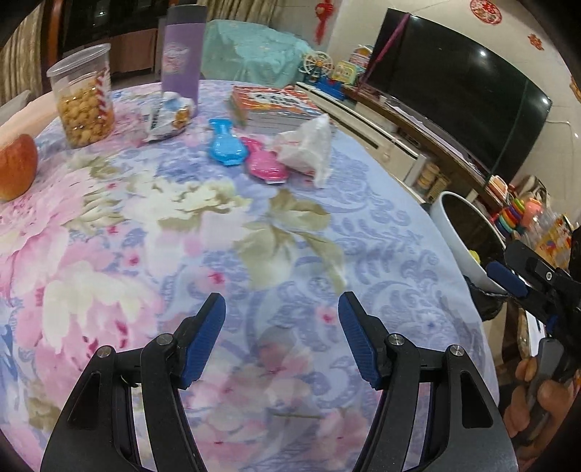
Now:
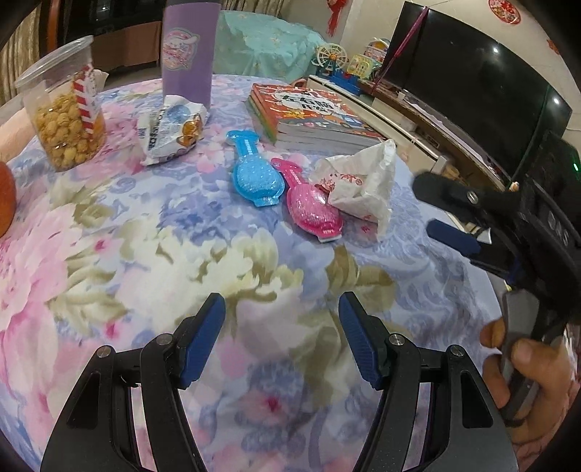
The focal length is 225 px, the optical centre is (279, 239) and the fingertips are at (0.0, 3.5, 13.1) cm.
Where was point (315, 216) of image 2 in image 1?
[265, 168]
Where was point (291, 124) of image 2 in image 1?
[257, 113]
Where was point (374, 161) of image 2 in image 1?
[309, 129]
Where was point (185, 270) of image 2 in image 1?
[171, 196]
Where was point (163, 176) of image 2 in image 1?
[160, 148]
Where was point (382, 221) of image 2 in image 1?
[318, 171]
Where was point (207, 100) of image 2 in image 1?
[196, 97]
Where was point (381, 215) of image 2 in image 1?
[316, 167]
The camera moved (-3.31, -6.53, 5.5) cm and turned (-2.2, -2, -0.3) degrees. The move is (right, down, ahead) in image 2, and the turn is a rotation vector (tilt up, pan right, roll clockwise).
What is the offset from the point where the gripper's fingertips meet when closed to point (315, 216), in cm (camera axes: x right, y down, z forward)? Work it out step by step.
In image 1: (265, 168)
Lens distortion: small
With the camera's turn undone = (265, 168) rotated by (2.2, 2, 0.3) degrees = (273, 158)
Parallax in y = 158 - 216 = -58 px
Pixels from centre = 158 - 239 = -81 px
Depth = (focal length * move down - pixels from centre * move ahead) / parallax = (225 * (-6.53) - (-81) * 5.5) / (-58) = (-1469.25 - (-445.5)) / (-58) = -1023.75 / (-58) = 17.7 cm
Right of the camera = (x - centre x) * depth / focal length = (315 - 279) * 17.7 / 225 = 2.8 cm
Down from the camera = (y - centre y) * depth / focal length = (216 - 239) * 17.7 / 225 = -1.8 cm
Offset = (right, down, depth) - fingertips = (2.8, -1.8, 17.7) - (0.0, 3.5, 13.1) = (2.8, -5.3, 4.6) cm
Between the fingers? no
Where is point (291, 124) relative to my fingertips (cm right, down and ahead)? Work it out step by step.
In image 1: (257, 113)
Lens distortion: too large to triangulate
Estimated depth: about 22.3 cm
Right of the camera: about 1.3 cm
Down from the camera: about -12.5 cm
Offset = (right, down, depth) - fingertips = (1.3, -12.5, 22.3) - (0.0, 3.5, 13.1) = (1.3, -16.0, 9.2) cm
Between the fingers? no
